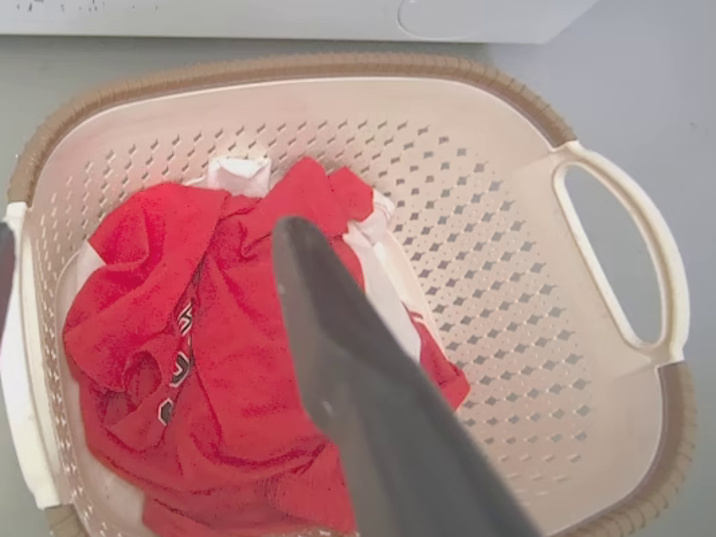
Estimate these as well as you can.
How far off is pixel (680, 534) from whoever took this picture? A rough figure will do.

22 inches.

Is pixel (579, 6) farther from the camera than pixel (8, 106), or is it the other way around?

Pixel (579, 6) is further.

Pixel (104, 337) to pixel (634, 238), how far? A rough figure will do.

roughly 17 inches

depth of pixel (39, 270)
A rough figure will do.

It's 11 inches away.

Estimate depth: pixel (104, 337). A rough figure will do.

Pixel (104, 337) sits about 13 inches away.

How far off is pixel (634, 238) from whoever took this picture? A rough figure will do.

24 inches or so.

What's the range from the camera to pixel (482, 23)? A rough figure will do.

Looks like 22 inches.

